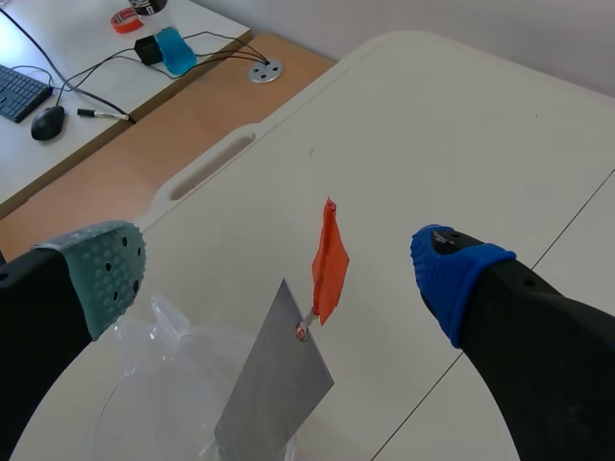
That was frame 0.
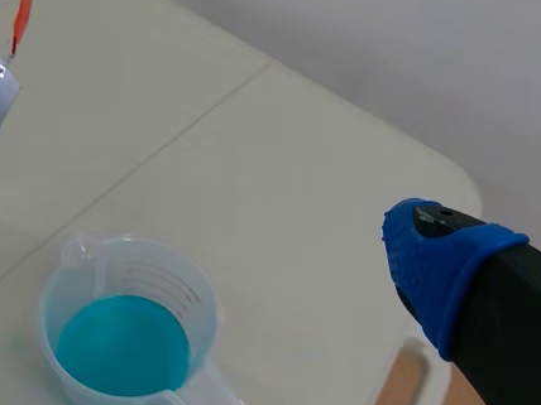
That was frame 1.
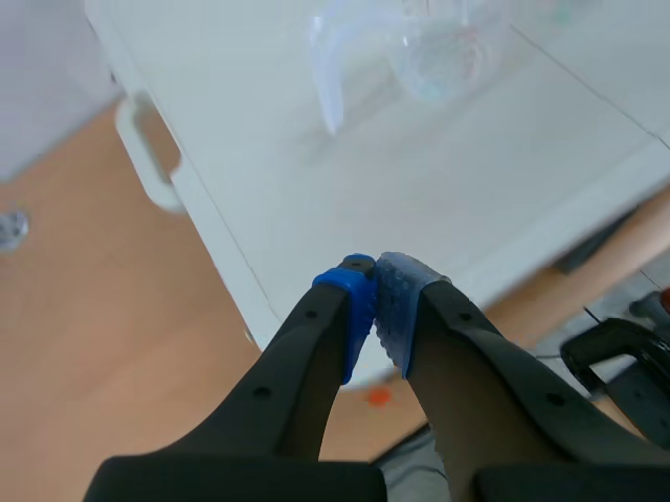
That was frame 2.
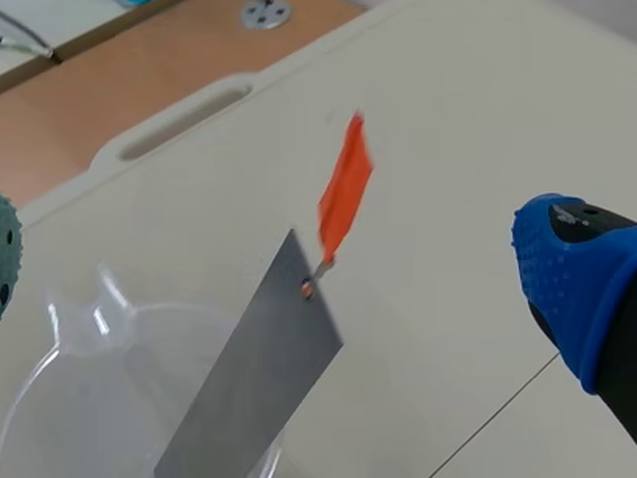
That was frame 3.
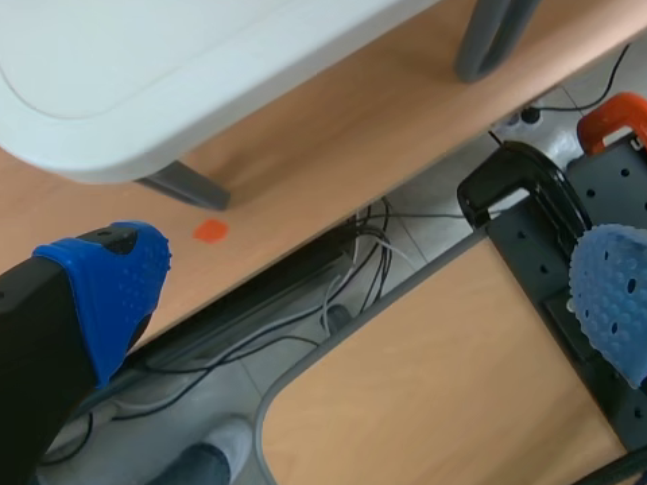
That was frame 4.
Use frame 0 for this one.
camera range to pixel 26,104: 846 millimetres
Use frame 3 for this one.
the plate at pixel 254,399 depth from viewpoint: 193 millimetres
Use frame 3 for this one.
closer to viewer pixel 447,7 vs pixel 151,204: pixel 151,204
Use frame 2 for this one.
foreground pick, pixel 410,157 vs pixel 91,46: pixel 410,157
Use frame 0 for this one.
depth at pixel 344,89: 389 millimetres
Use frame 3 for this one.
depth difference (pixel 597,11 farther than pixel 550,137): 201 millimetres
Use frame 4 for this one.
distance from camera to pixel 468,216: 556 millimetres
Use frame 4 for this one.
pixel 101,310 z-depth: 93 millimetres
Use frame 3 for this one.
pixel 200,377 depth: 250 millimetres
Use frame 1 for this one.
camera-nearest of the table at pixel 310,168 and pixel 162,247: pixel 162,247
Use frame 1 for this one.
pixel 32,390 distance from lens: 290 millimetres
